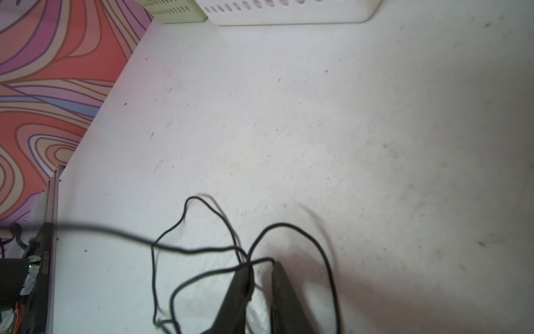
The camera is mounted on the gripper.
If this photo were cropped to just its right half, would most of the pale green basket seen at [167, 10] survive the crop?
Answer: no
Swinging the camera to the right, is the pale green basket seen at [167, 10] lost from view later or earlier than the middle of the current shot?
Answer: earlier
